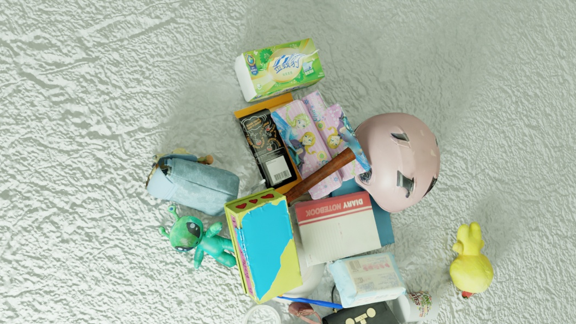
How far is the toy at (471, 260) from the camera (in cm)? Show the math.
Opposite edges: (460, 225), (480, 292)
True size ~ 19.1 cm
Size in pixels = sqrt((480 - 460)**2 + (292 - 225)**2) = 70 px
Focal length ~ 500 px
Depth = focal length * true size / size in pixels = 500 * 19.1 / 70 = 136.4 cm
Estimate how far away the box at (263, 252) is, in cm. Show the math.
Opposite edges: (252, 194), (275, 296)
True size ~ 22.6 cm
Size in pixels = sqrt((275 - 252)**2 + (296 - 194)**2) = 105 px
Depth = focal length * true size / size in pixels = 500 * 22.6 / 105 = 107.6 cm
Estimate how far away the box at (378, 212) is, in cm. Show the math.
Opposite edges: (337, 188), (394, 242)
True size ~ 19.9 cm
Size in pixels = sqrt((394 - 337)**2 + (242 - 188)**2) = 79 px
Depth = focal length * true size / size in pixels = 500 * 19.9 / 79 = 125.9 cm
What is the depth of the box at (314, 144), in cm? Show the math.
Opposite edges: (291, 101), (336, 189)
True size ~ 23.2 cm
Size in pixels = sqrt((336 - 291)**2 + (189 - 101)**2) = 99 px
Depth = focal length * true size / size in pixels = 500 * 23.2 / 99 = 117.2 cm
